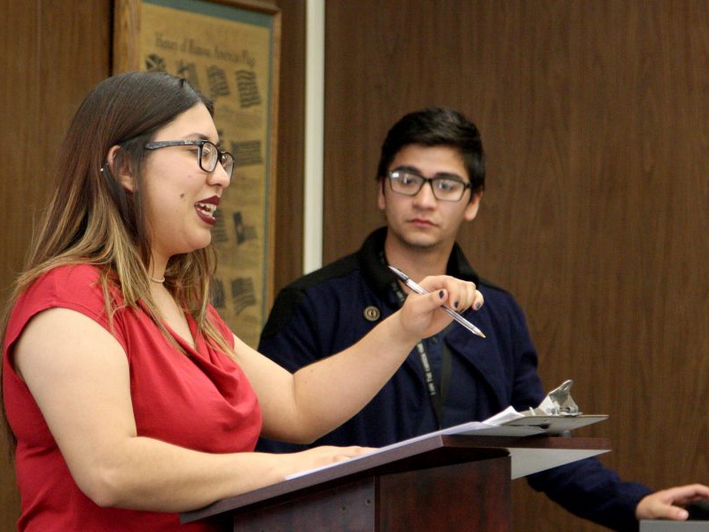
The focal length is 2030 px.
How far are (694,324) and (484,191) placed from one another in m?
0.77

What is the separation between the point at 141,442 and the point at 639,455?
314 cm

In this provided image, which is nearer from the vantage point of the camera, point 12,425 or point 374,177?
point 12,425

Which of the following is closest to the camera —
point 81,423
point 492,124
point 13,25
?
point 81,423

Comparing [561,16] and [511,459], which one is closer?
[511,459]

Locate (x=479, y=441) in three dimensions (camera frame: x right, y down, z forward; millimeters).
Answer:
(151, 212, 2455)

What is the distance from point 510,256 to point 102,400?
141 inches

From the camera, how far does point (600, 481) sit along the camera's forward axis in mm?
4754

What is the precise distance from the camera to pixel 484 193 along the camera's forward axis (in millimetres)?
6220

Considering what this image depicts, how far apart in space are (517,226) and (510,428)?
11.9 ft

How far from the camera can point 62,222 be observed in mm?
3055

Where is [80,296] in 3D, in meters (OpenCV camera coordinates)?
(-0.38, 0.04, 2.78)

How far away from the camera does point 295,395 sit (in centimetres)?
361

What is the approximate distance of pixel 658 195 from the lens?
219 inches

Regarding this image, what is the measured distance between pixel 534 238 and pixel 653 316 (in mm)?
600

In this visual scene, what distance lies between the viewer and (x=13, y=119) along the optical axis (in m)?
5.29

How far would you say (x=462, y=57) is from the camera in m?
6.41

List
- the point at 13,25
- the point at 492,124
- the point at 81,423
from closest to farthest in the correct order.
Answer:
the point at 81,423 → the point at 13,25 → the point at 492,124

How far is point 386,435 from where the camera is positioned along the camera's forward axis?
4842 millimetres

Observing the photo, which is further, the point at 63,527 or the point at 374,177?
the point at 374,177

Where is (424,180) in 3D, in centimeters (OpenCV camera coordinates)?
(18, -22, 522)

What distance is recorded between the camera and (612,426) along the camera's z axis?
18.5 feet

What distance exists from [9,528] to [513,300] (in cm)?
145
